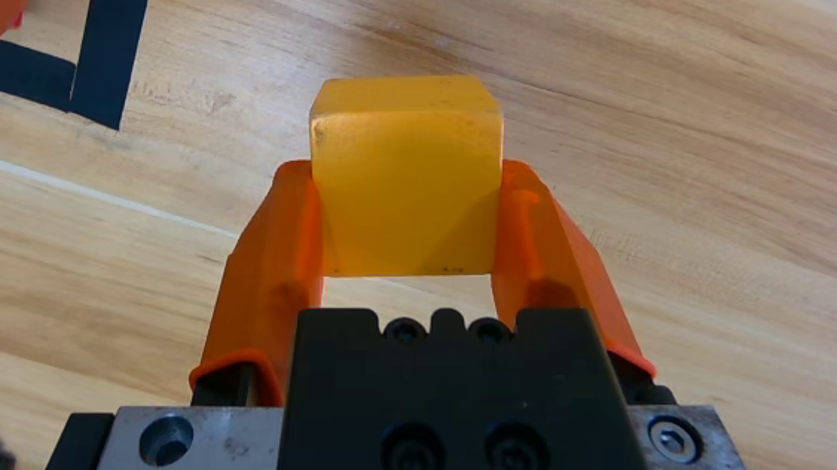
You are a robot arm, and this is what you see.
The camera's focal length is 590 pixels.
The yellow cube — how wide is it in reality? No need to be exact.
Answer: 4 centimetres
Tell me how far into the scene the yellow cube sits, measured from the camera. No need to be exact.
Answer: 13 centimetres
